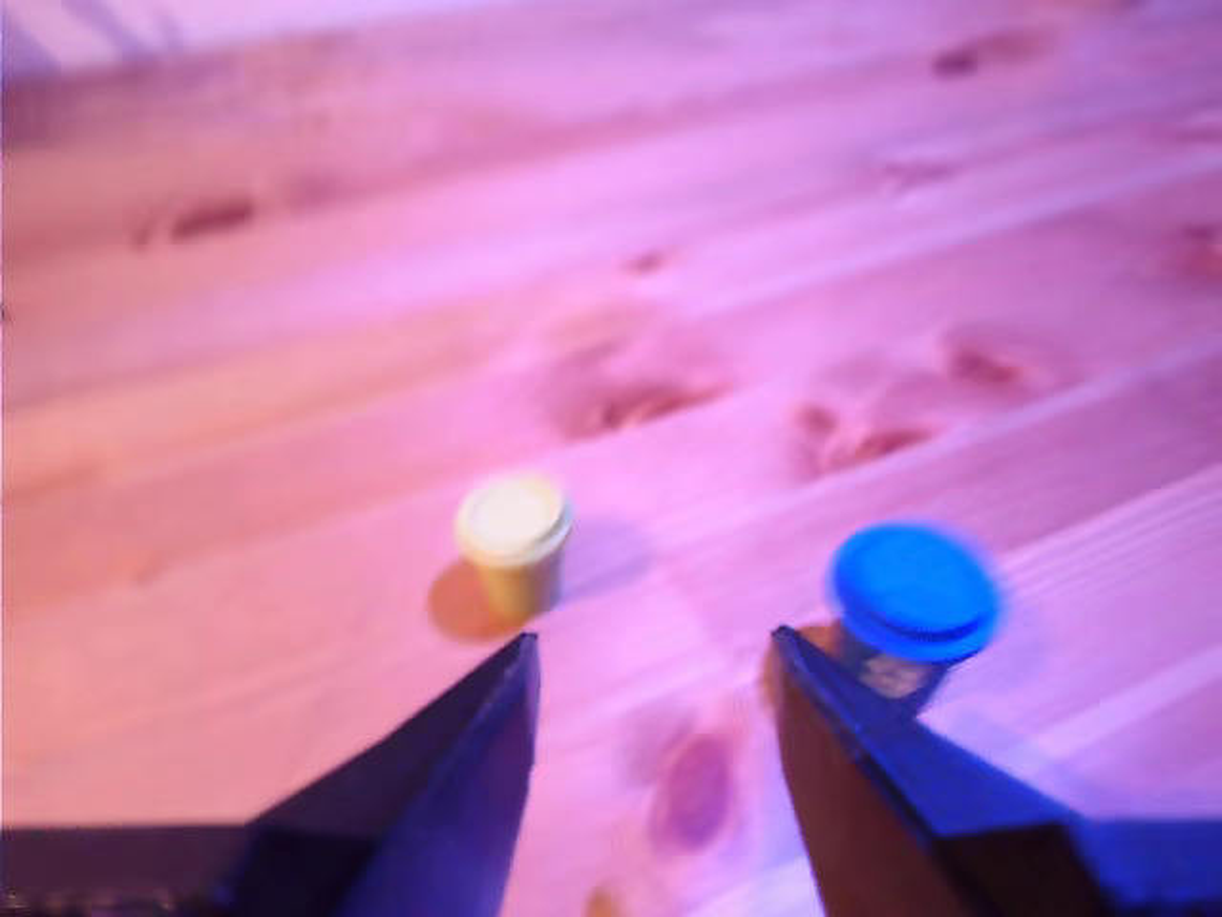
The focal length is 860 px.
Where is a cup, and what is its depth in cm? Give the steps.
Position in the image: (516, 520)
Edge pixels: (490, 482), (554, 602)
Size in the image = √((554 − 490)² + (602 − 482)²) = 136 px
Real size ≈ 3.7 cm
Distance from the camera = focal length × real size ÷ size in the image = 860 × 3.7 ÷ 136 = 23.4 cm
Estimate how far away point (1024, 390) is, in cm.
29.9
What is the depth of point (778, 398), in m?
0.298
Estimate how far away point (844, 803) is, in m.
0.093
